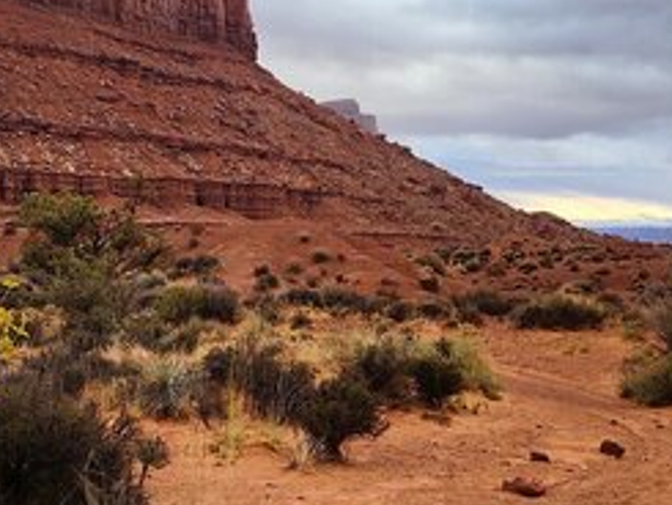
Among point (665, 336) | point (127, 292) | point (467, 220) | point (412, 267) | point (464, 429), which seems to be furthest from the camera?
point (467, 220)

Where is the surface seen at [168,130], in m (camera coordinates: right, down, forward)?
(-11.55, -8.56, 74.17)

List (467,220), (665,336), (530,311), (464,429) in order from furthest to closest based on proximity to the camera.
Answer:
1. (467,220)
2. (530,311)
3. (665,336)
4. (464,429)

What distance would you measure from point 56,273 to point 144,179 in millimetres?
37020

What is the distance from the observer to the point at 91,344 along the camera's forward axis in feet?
56.3

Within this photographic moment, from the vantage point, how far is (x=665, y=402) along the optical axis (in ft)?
53.4

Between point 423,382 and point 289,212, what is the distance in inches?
2245

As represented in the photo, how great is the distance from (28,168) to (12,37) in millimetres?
17956

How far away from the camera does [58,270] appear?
2856 centimetres

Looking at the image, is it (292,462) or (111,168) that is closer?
(292,462)

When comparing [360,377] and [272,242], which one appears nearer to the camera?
[360,377]

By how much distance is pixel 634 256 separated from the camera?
5219 centimetres

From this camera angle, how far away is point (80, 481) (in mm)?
8239

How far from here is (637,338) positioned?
24629 millimetres

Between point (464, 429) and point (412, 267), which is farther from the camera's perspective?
point (412, 267)

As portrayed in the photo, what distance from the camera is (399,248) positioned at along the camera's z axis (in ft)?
203

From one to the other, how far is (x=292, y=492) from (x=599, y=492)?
2853 millimetres

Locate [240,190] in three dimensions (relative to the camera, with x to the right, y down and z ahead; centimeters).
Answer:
(-619, -413, 6991)

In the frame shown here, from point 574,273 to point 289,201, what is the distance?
30.7 m

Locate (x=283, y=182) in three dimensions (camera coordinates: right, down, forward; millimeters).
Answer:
(-3499, -4881, 73152)

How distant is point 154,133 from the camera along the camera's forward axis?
72.2 meters

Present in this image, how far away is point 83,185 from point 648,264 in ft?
106

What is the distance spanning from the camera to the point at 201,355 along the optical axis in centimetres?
1711
